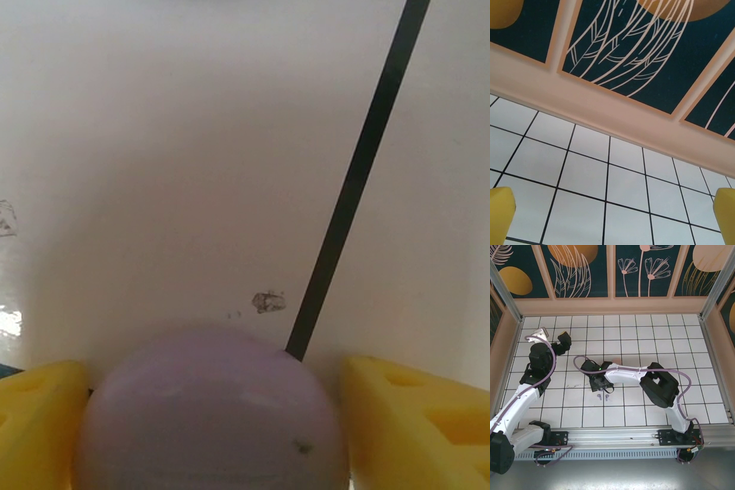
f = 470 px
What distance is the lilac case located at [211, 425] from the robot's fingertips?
18 mm
